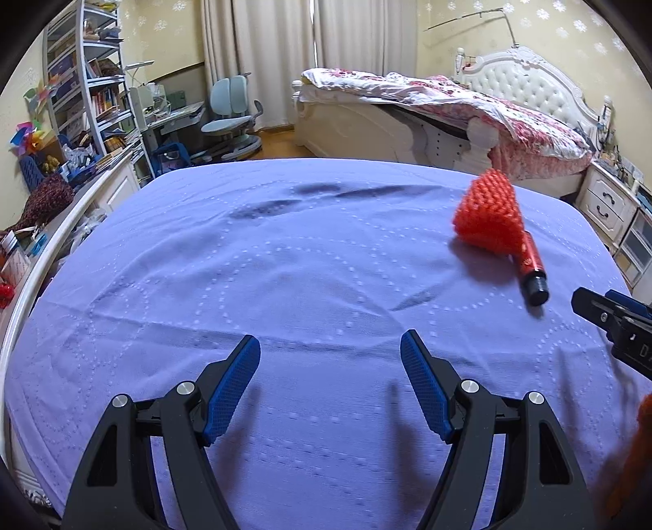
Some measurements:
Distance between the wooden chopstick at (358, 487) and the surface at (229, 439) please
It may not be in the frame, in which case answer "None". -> None
Where in the image do you see a desk chair, and how far from the camera (in centimetres)? It may not be in the frame, in which case answer "None". -> (232, 118), 188.1 cm
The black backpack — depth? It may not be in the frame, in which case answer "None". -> None
Determine the distance from the surface at (249, 110) to the surface at (191, 357). -> I'd say 246.4 cm.
